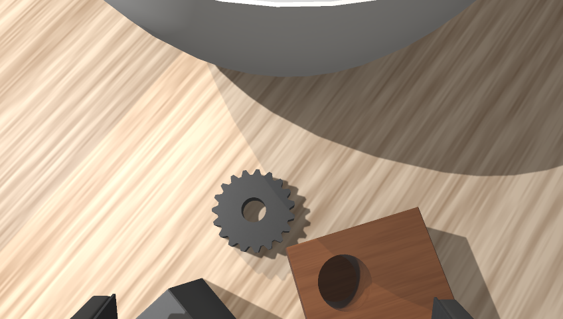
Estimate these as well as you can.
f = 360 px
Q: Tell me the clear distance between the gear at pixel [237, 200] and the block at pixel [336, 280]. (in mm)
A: 4
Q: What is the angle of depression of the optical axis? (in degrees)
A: 75
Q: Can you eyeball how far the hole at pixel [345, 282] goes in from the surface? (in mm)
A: 33
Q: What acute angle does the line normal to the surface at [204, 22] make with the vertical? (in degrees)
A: 88
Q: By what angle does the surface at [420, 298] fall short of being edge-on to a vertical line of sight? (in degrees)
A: 90
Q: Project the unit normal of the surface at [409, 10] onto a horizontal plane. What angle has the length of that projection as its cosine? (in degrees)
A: 2
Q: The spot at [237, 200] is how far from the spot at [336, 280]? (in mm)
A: 68
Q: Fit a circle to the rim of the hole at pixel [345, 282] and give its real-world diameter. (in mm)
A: 24
